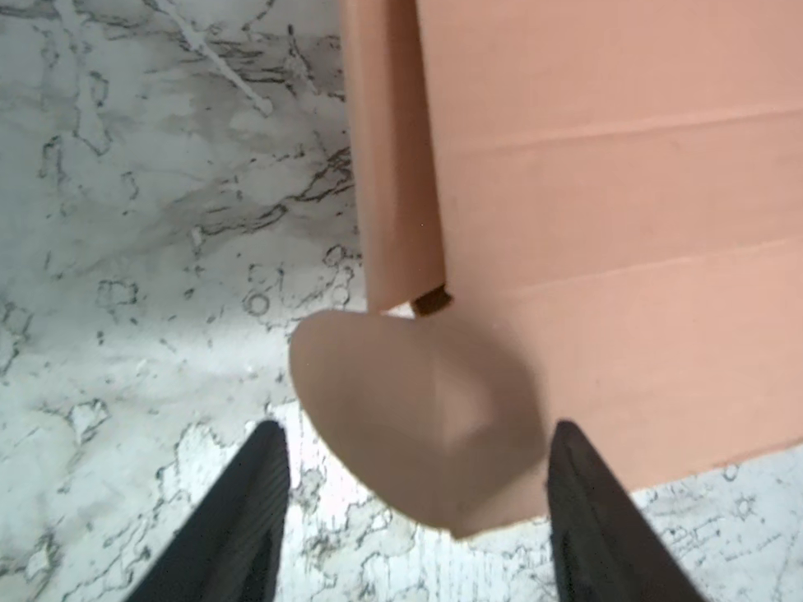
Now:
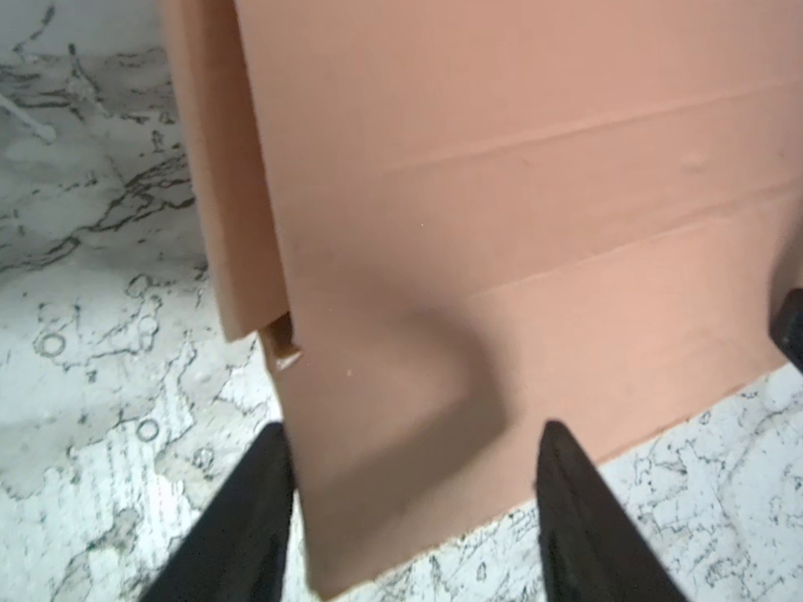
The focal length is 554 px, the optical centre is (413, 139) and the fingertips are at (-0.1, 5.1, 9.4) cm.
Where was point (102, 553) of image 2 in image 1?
[288, 509]
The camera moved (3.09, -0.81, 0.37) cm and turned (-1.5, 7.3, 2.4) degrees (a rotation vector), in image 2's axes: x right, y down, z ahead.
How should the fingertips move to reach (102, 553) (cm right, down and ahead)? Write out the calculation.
In image 1: (288, 509)
Lens distortion: small
With the camera's turn undone = (288, 509) rotated by (1.5, -7.3, -2.4) degrees = (230, 508)
Disparity in x = 230 − 102 = 128 px
Pixels from centre = 230 − 413 = -183 px
Depth = (focal length × move right − pixels from centre × move ahead) ÷ disparity = (554 × 3.09 − (-183) × 0.37) ÷ 128 = (1711.86 − (-67.71)) ÷ 128 = 1779.57 ÷ 128 = 13.9 cm
Right of the camera ≈ -7.9 cm
Down from the camera ≈ 9.8 cm
Offset = (right, down, depth) − fingertips = (-7.9, 9.8, 13.9) − (-0.1, 5.1, 9.4) = (-7.8, 4.7, 4.5) cm
If I closed now, would that point be between the fingertips? no
